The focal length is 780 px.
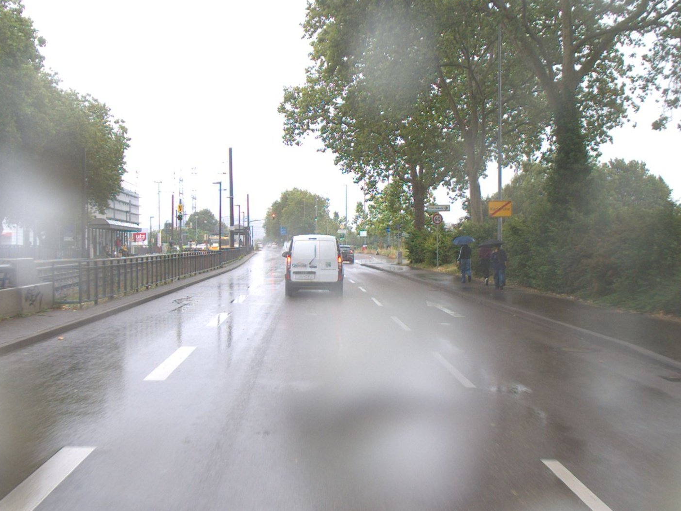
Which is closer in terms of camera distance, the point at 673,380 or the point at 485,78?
the point at 673,380

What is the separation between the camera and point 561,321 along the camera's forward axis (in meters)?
15.2

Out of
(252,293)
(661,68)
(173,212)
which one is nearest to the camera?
(252,293)

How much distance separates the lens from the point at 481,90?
3381 cm

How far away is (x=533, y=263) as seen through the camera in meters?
25.4

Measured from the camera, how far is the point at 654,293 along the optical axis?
16.8 meters

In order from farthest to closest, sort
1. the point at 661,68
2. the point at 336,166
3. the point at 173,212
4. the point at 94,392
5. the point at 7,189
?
the point at 7,189, the point at 336,166, the point at 173,212, the point at 661,68, the point at 94,392

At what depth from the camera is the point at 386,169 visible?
60.1 metres

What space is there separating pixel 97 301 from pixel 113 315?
6.94ft

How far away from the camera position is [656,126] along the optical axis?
86.5 feet

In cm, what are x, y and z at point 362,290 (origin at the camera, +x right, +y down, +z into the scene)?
(72, 107, 2523)

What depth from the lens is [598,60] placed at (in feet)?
79.5

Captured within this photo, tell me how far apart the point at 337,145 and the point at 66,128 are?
33715mm

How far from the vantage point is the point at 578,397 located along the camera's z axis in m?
7.25

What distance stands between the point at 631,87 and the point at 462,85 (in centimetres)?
1303

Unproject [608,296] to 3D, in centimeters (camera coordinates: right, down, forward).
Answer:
(636, 93, 1868)

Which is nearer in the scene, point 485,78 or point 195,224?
point 485,78

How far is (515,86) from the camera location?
3237cm

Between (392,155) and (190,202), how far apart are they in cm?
1843

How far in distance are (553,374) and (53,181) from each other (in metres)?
77.8

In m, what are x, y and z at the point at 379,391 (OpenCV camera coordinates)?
(0.36, 1.20, 7.25)

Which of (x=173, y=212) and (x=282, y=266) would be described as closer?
(x=282, y=266)

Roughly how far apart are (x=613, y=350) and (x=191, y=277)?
67.4 feet
